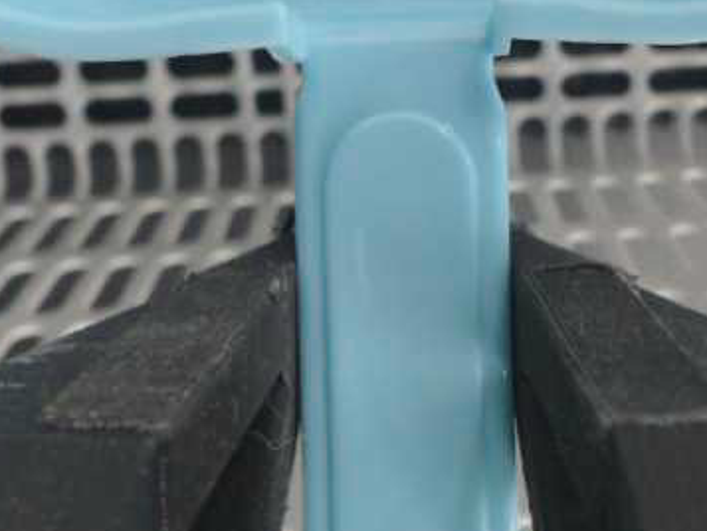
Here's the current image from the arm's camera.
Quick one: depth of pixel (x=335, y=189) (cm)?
about 14.1 centimetres
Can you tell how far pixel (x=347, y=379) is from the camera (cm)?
about 14.3 centimetres
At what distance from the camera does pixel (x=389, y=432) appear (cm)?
about 14.3 centimetres
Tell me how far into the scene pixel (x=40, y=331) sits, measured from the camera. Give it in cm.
about 31.9 centimetres
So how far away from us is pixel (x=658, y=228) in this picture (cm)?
about 35.4 centimetres
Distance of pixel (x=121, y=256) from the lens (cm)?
about 34.5 centimetres
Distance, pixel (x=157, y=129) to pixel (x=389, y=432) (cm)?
about 24.6 centimetres
